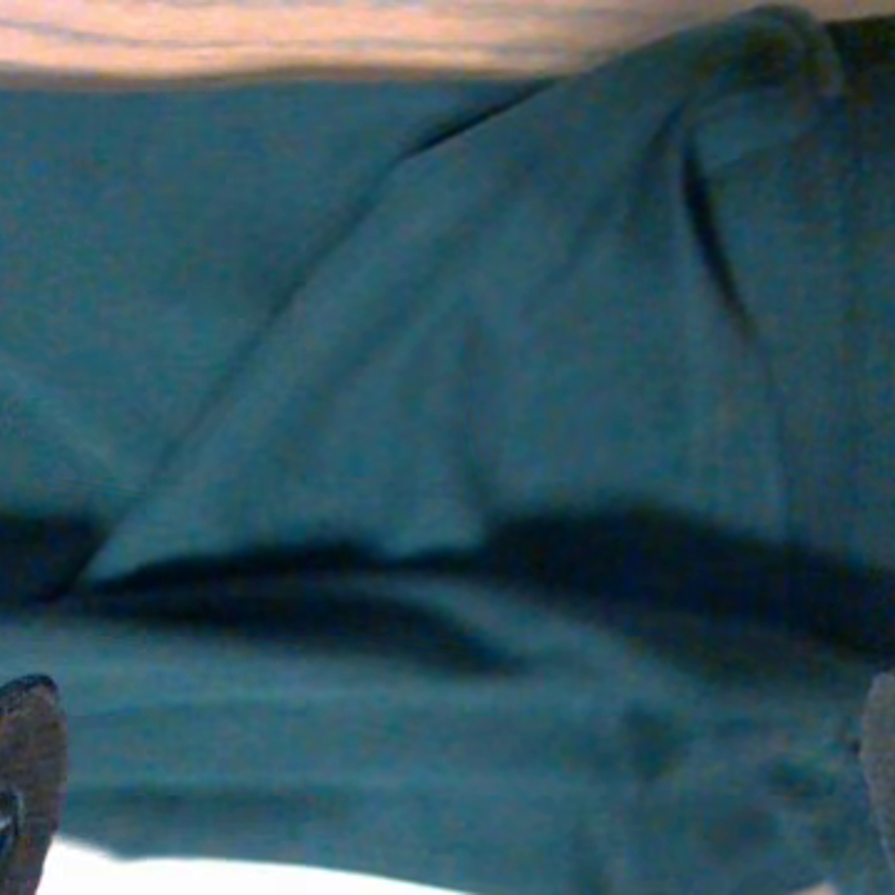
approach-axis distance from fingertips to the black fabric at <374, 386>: 15.3 centimeters
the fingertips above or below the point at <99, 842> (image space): Above
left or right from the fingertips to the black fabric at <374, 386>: Left
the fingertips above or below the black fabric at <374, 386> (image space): Below
